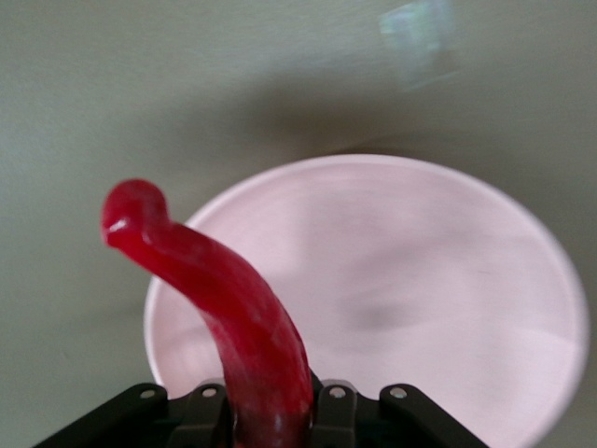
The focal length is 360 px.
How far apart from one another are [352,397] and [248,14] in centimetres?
14.5

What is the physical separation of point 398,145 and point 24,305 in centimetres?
22.6

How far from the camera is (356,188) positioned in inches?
6.07

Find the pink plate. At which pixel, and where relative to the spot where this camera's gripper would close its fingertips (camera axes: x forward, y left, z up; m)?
(420,280), offset (0.008, -0.067, 0.037)

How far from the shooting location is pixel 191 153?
16.7cm

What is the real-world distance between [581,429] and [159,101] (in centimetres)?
29.2

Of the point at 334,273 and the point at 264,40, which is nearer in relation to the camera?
the point at 264,40

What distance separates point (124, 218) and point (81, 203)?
0.111 metres

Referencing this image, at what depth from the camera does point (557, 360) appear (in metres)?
0.167

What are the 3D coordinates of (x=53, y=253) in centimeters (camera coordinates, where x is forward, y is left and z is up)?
(19.4, 13.4, -1.4)

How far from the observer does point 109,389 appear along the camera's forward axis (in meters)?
0.230

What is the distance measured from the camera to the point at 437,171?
14.4 centimetres

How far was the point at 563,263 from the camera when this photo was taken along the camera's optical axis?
17.2 centimetres

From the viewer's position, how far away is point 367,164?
0.146 meters

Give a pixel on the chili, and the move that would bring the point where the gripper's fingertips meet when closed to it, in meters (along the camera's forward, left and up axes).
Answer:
(224, 308), offset (-0.067, 0.011, 0.041)

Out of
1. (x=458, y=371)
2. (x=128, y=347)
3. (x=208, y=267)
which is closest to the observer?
(x=208, y=267)

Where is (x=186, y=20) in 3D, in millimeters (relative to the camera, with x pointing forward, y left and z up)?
(147, 47, 85)

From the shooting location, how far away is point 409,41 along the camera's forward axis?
0.143 meters

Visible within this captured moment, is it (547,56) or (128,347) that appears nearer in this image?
(547,56)
